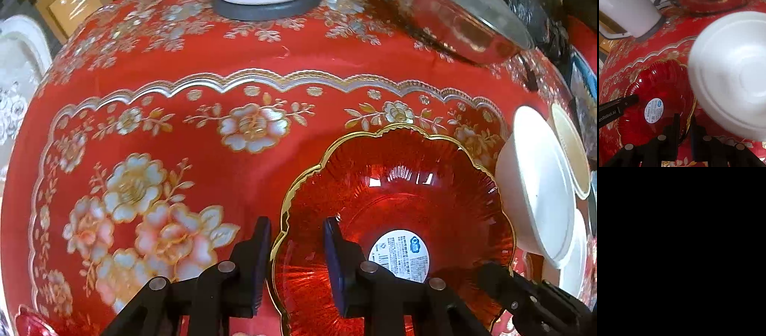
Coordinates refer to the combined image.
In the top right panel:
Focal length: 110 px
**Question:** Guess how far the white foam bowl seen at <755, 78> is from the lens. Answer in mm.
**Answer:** 118 mm.

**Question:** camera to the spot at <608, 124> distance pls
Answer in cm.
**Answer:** 25.1 cm.

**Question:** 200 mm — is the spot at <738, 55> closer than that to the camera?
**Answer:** Yes.

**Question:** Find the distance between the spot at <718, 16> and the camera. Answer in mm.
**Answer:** 202 mm.

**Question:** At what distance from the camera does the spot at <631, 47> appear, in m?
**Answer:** 0.367 m.

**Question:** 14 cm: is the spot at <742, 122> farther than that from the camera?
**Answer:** No.

